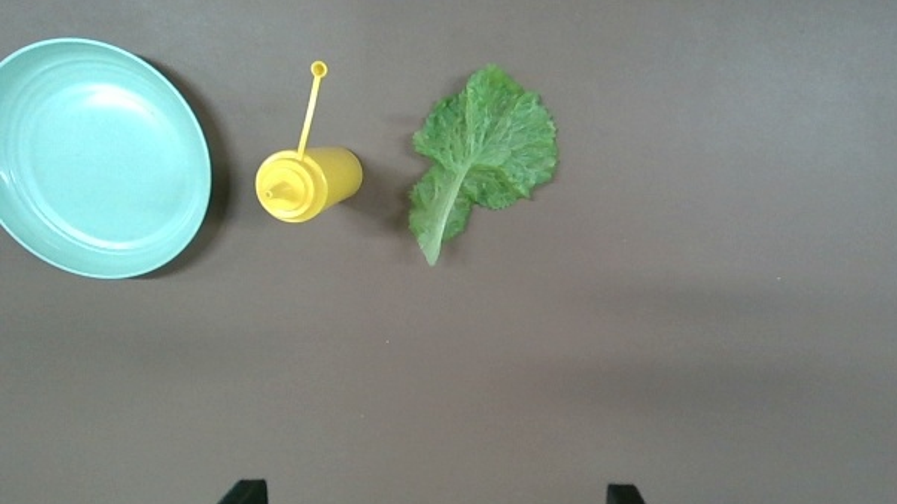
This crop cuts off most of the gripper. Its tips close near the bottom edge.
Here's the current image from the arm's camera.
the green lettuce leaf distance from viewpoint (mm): 493
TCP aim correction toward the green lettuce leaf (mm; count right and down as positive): [20, -150]
